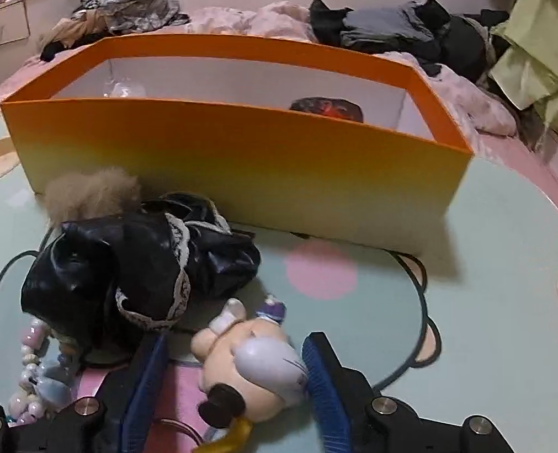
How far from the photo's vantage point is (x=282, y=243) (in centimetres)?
16.5

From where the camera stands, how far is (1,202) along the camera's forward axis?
6.51 inches

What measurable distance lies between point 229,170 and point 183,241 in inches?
1.87

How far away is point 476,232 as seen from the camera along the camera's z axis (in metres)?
0.195

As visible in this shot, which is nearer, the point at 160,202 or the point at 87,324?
the point at 87,324

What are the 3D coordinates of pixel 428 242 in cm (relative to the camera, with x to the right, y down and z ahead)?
(8.6, 0.8, 18.0)

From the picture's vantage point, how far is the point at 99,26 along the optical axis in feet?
3.427

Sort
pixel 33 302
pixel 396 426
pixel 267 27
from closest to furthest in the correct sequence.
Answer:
pixel 396 426 < pixel 33 302 < pixel 267 27

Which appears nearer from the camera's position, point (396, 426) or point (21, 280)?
point (396, 426)

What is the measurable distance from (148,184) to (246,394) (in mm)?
111

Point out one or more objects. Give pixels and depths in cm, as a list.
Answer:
- orange box [234, 161]: 14.1 cm
- fuzzy tan ball [94, 192]: 11.5 cm

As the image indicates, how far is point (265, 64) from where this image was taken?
22.4 centimetres

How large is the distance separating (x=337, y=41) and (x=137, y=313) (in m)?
1.020

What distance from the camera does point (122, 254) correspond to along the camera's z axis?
3.83 inches

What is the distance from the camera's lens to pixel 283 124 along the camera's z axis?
12.6 centimetres

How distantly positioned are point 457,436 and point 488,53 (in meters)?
1.195

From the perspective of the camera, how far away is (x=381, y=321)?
14.0 cm

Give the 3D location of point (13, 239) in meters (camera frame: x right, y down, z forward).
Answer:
(-0.144, 0.004, 0.145)
